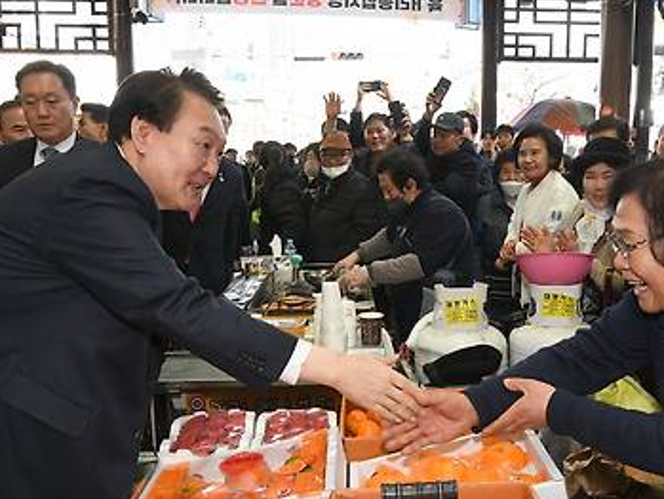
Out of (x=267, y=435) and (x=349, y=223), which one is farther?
(x=349, y=223)

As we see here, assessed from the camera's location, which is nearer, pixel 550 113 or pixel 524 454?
pixel 524 454

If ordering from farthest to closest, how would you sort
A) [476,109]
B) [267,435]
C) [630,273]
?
[476,109], [267,435], [630,273]

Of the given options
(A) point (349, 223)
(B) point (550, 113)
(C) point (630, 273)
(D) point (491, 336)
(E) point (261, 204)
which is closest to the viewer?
(C) point (630, 273)

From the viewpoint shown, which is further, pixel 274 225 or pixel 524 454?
pixel 274 225

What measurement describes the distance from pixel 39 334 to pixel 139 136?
1.48 ft

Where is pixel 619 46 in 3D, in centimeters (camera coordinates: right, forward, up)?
(277, 795, 195)

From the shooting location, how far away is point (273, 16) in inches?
432

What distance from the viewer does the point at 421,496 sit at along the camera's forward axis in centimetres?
167

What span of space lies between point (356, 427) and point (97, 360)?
83 centimetres

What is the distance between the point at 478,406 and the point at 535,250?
5.40ft

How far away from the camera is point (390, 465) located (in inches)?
83.5

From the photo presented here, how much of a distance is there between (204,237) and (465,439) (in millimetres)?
2301

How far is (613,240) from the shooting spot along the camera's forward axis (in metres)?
1.66

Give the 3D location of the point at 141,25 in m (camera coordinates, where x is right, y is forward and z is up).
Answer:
(-2.65, 12.37, 3.14)

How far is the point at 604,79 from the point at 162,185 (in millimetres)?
7130

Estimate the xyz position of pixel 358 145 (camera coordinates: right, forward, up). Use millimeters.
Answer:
(231, 7085, 863)

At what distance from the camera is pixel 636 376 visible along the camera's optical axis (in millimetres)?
2682

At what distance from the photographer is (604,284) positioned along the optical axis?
10.9 ft

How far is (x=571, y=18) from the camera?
39.6ft

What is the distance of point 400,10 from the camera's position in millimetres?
10811

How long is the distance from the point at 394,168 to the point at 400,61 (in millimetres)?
8556

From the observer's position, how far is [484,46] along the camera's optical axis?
12.0 m
